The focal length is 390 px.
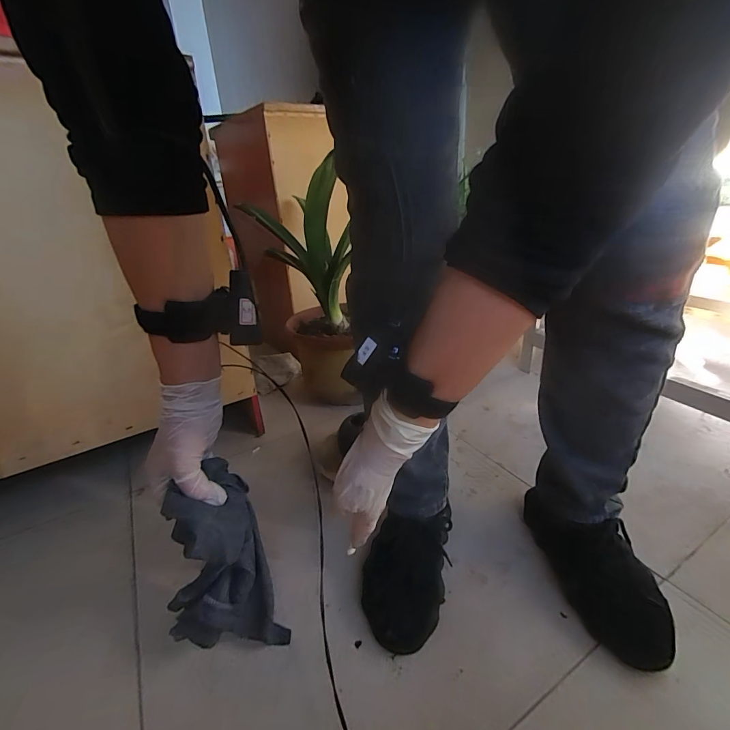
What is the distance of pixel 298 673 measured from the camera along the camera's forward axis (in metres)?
0.433

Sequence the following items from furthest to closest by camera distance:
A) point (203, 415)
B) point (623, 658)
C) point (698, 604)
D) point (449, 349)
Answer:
1. point (698, 604)
2. point (623, 658)
3. point (203, 415)
4. point (449, 349)

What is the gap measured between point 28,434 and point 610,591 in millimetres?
849

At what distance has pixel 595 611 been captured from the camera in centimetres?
45.0

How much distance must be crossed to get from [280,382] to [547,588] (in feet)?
2.482

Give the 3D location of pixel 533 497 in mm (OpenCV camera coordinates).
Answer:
(255, 200, 589)

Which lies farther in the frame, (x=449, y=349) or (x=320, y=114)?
(x=320, y=114)

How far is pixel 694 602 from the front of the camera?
47.5 cm

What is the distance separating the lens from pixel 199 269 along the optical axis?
13.17 inches

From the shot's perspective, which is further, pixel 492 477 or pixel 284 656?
pixel 492 477

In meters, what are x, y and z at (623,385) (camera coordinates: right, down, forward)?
(0.245, 0.020, 0.371)

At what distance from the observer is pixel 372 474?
357 mm

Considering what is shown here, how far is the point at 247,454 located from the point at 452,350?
617mm

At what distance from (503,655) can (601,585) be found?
14.0 cm

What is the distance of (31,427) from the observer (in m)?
0.624

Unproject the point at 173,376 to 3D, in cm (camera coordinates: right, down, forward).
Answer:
(-17.0, 1.1, 34.7)

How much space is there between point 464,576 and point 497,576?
4.4 cm

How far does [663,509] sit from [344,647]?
20.57 inches

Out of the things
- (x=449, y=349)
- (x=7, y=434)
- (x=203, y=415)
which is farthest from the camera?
(x=7, y=434)

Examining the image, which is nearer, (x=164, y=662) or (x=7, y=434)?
(x=164, y=662)

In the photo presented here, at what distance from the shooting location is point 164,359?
34.3 cm

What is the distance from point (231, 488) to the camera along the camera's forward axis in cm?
38.4

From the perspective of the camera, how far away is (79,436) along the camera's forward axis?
65.4 centimetres
